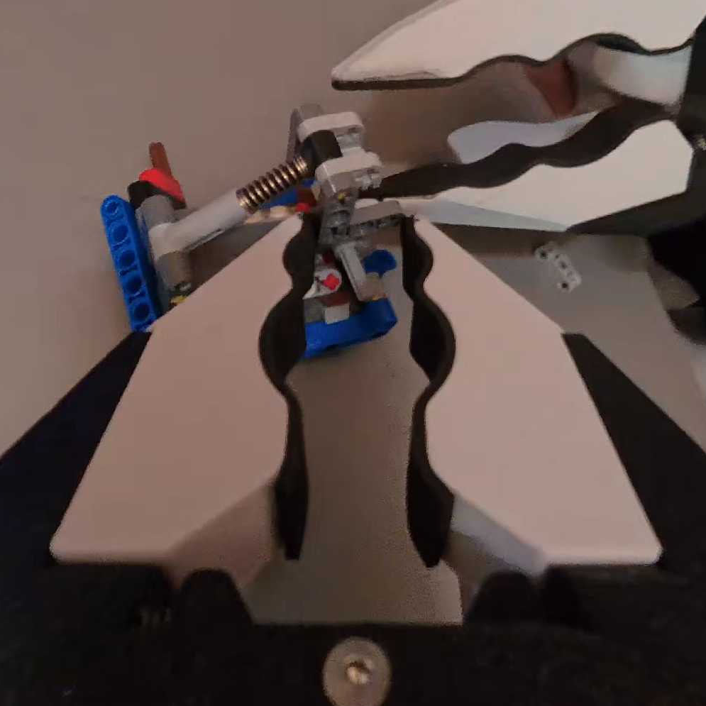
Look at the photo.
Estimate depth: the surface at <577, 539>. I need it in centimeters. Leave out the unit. 6.8
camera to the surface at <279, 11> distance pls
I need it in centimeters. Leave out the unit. 22.3
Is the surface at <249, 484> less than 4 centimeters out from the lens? no
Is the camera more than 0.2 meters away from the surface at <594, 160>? no
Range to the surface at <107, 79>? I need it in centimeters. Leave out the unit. 18.2
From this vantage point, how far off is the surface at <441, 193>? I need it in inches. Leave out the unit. 5.6
